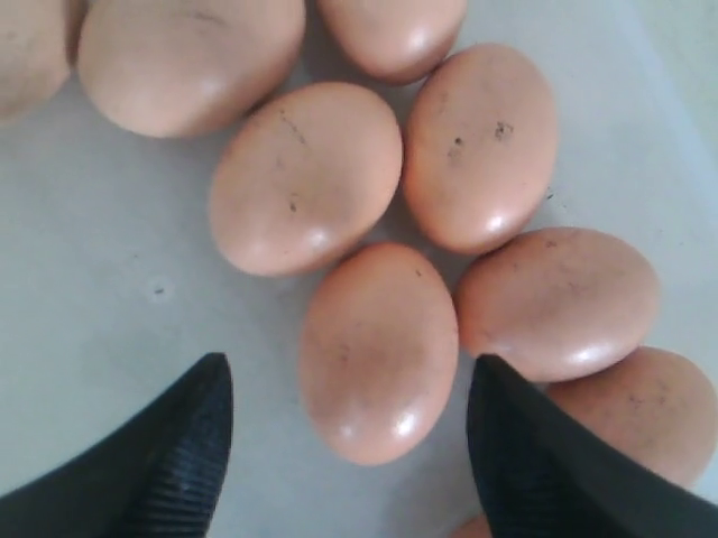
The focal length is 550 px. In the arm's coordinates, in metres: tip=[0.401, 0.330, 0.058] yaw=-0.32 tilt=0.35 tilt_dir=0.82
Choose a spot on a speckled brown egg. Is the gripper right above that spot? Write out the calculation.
Speckled brown egg: at (562, 302)
Where the gripper would land: (348, 381)
Error right in the picture ~ 0.053 m
Error up in the picture ~ 0.019 m
Picture right, in the arm's axes = (cos(yaw), sin(yaw)) = (cos(-0.32), sin(-0.32)) = (0.949, -0.315)
Picture up, in the arm's axes = (-sin(yaw), cos(yaw)) = (0.315, 0.949)
Move = error right * picture right + error up * picture up = 0.053 * (0.949, -0.315) + 0.019 * (0.315, 0.949) = (0.056, 0.001) m
Goal = tip + move = (0.401, 0.330) + (0.056, 0.001) = (0.457, 0.331) m
Distance to move = sqrt(0.056**2 + 0.001**2) = 0.056 m
Lined up (within 0.02 m)? 0.056 >= 0.02, so no
